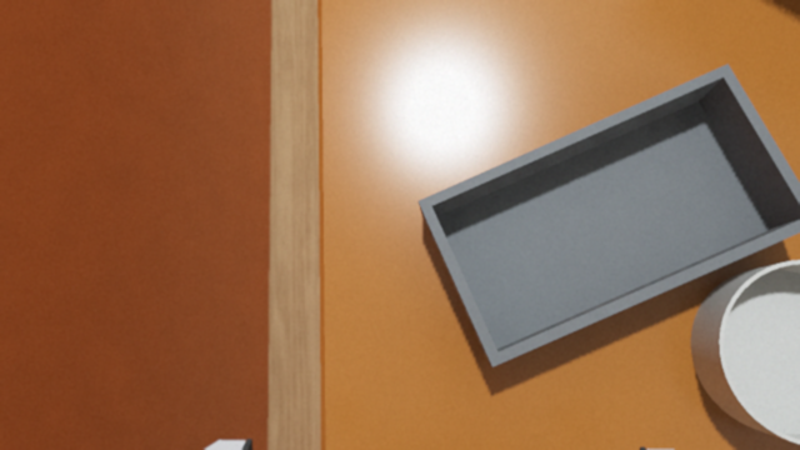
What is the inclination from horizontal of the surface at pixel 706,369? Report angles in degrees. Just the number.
89
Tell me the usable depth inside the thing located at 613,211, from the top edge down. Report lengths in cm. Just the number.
1.9
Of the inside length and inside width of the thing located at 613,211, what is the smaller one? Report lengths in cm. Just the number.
4.6
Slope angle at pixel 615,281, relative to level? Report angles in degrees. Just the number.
0
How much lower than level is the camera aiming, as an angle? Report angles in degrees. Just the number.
78
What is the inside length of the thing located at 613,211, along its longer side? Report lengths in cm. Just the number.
9.5
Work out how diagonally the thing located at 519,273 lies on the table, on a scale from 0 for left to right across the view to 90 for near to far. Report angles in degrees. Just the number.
23
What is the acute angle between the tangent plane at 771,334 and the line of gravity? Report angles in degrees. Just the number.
90
